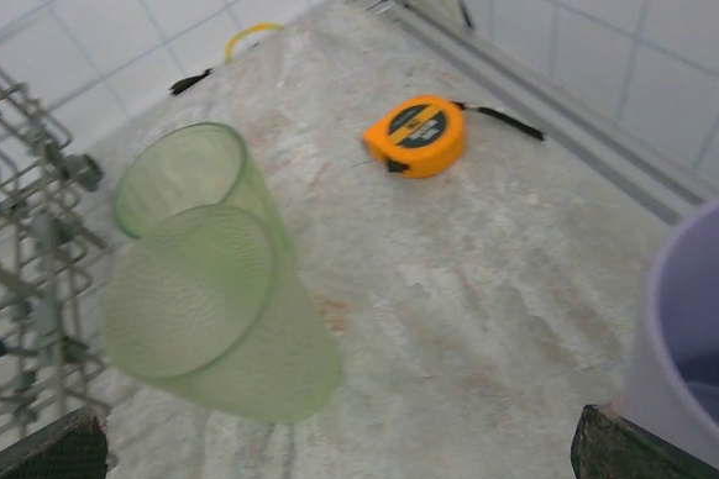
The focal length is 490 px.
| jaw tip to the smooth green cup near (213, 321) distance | 0.114 m |
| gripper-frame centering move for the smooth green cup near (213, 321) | left by 0.050 m, down by 0.037 m |
